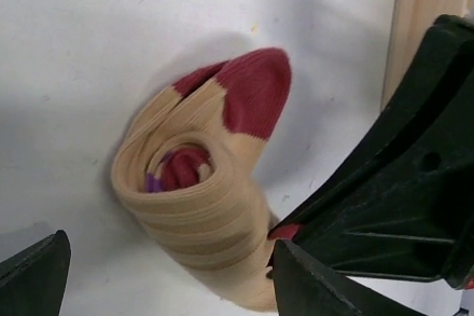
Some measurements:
Input: Relative to the gripper, how far over to the left or right is the sock? I need it in cm.
Output: Right 0.7 cm.
Input: By how much should the gripper move forward to bring its tips level with the sock? I need it in cm.
Output: 5.0 cm.
